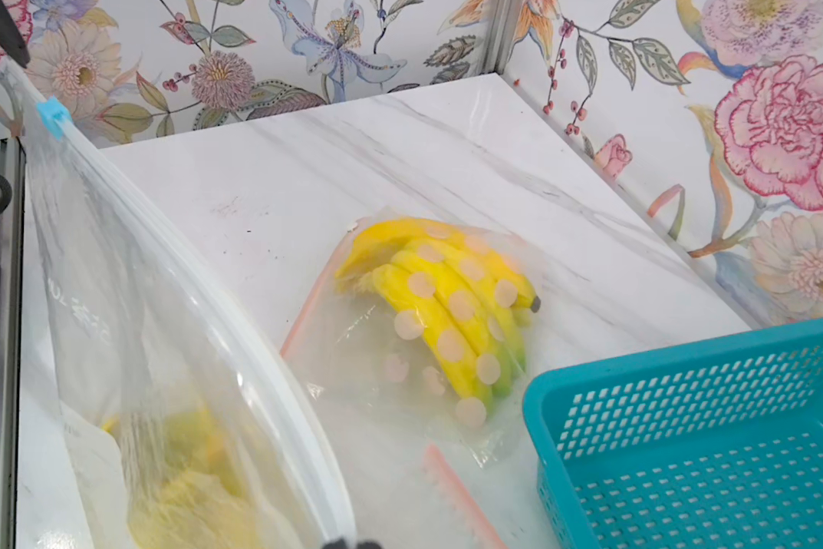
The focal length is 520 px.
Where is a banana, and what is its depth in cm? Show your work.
Location: (419, 258)
Opposite edges: (408, 243), (512, 381)
Apparent size = √((512 - 408)² + (381 - 243)²) = 173 px
Actual size ≈ 14.4 cm
Depth = focal length × actual size / apparent size = 520 × 14.4 / 173 = 43.3 cm
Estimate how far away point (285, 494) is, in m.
0.103
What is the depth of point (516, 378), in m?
0.469
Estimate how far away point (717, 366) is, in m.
0.389
